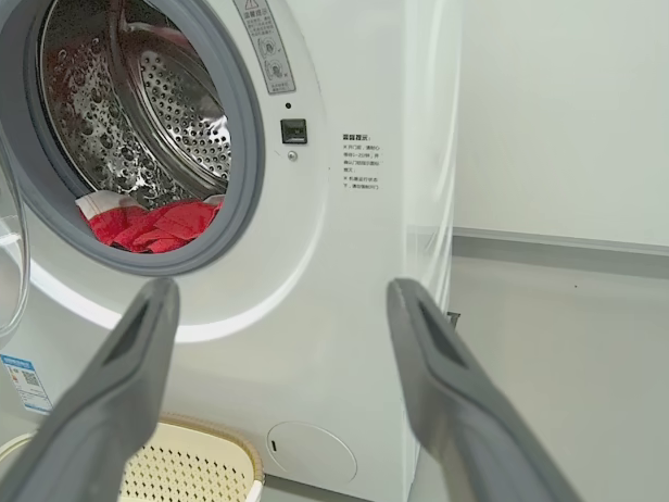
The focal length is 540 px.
Give the depth of the surface at <8, 229> relative to the camera.
Answer: 40.5 cm
Which object, the surface at <210, 329> or the surface at <428, 79>, has more distance to the camera?
Answer: the surface at <210, 329>
From where this photo was taken, how far away is the surface at <357, 280>?
Answer: 46.7 cm
For the surface at <392, 240> and the surface at <177, 473>, which is farther from the camera?
Answer: the surface at <177, 473>
